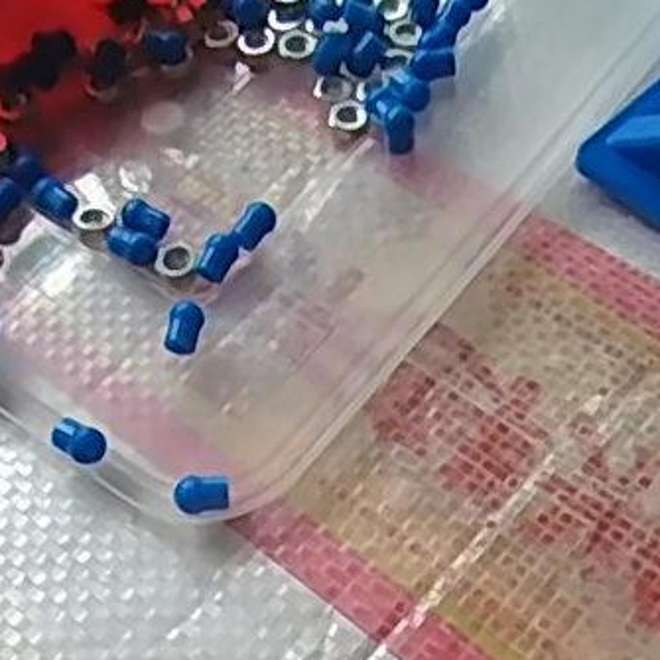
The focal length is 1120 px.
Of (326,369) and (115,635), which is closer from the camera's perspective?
(115,635)

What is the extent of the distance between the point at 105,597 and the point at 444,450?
0.173ft

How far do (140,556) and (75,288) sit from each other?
5.0 centimetres

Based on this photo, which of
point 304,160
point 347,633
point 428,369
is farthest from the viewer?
point 304,160

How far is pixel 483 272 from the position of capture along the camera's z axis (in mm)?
182

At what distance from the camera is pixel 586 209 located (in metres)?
0.190

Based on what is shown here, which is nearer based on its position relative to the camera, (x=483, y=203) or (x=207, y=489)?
(x=207, y=489)

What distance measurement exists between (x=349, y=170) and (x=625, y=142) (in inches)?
1.83

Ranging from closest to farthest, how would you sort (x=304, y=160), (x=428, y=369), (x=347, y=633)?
(x=347, y=633)
(x=428, y=369)
(x=304, y=160)

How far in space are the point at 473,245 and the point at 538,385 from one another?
2.7cm

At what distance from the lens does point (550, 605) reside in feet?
0.493

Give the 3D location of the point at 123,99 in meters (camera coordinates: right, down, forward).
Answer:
(-0.038, -0.042, 0.207)

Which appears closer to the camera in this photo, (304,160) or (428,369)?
(428,369)

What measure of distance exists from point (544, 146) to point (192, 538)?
9.2 cm

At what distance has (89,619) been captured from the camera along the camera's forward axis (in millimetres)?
153

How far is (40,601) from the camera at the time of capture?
0.155 metres

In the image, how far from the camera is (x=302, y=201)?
0.194 m

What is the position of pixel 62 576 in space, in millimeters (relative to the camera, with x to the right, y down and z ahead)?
(-38, 35, 157)

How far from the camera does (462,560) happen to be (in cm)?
15.4

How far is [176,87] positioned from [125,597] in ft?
0.323

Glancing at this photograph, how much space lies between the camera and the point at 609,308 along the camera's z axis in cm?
17.6

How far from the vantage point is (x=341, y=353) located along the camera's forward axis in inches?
6.90

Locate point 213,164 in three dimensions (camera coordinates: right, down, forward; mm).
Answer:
(-21, -30, 202)
